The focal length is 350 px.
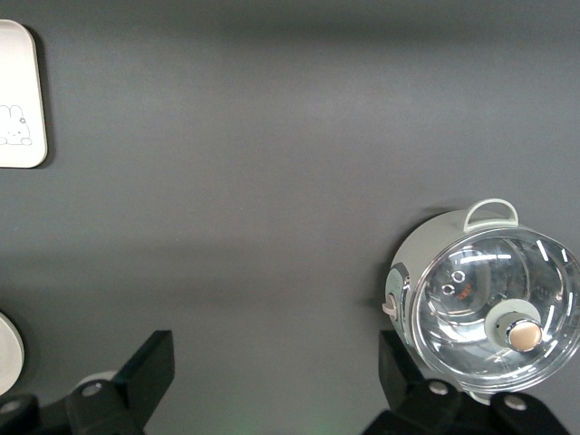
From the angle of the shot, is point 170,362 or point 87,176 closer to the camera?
point 170,362

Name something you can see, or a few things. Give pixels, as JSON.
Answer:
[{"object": "pot", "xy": [485, 304]}]

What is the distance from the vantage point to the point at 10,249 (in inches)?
23.78

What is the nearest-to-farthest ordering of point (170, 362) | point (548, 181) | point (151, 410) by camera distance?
1. point (151, 410)
2. point (170, 362)
3. point (548, 181)

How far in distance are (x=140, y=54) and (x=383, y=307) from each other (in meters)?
0.544

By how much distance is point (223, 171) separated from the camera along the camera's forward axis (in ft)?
1.865

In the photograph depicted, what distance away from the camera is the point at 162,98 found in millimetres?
548

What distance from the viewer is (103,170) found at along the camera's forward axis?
57.3 cm

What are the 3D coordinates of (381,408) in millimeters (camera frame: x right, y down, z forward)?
(167, 352, 648)

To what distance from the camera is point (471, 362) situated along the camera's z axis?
0.511m

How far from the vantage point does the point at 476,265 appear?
1.658 feet

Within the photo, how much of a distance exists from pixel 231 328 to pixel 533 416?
1.894 ft

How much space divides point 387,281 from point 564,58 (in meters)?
0.429

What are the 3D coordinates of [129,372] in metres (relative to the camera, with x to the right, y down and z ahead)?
(-0.056, 0.052, 0.119)

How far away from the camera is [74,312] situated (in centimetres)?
62.4

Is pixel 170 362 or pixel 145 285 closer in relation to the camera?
pixel 170 362

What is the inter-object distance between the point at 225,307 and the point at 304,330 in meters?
0.145

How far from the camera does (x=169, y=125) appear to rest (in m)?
0.556
